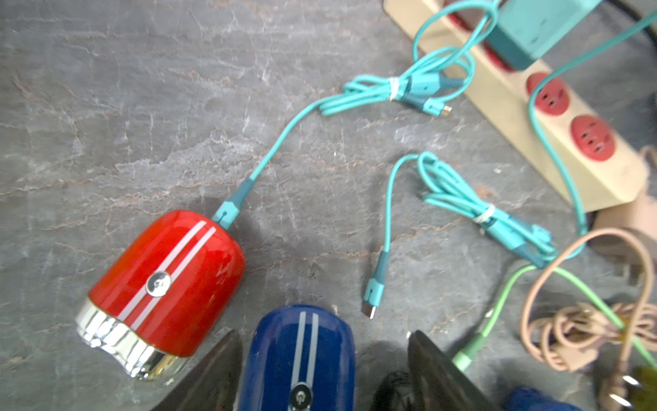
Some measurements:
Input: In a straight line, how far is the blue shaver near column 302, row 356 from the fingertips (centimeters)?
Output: 2.3 centimeters.
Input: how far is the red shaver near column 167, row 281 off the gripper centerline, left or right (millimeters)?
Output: 74 millimeters left or so.
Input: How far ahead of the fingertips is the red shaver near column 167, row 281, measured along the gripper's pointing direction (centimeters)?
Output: 2.0 centimeters more.
